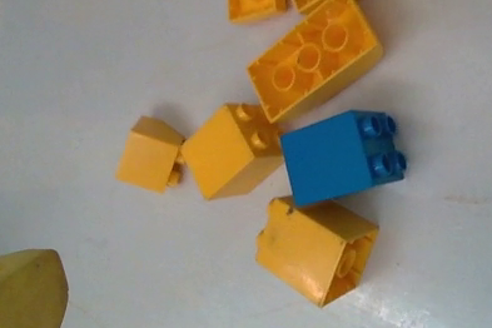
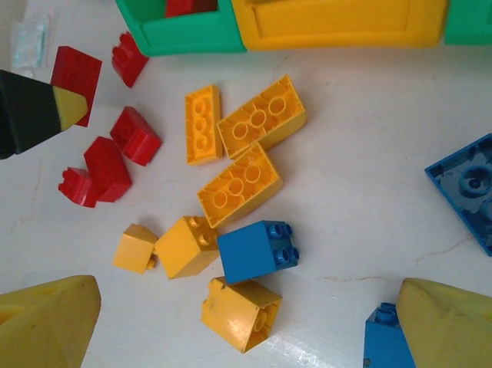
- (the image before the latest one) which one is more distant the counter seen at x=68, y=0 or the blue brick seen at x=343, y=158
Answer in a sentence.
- When the counter seen at x=68, y=0 and the blue brick seen at x=343, y=158 are compared by camera distance, the farther is the counter.
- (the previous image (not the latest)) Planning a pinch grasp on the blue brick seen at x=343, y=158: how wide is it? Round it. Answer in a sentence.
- To grasp the blue brick seen at x=343, y=158, the gripper must open about 0.03 meters.
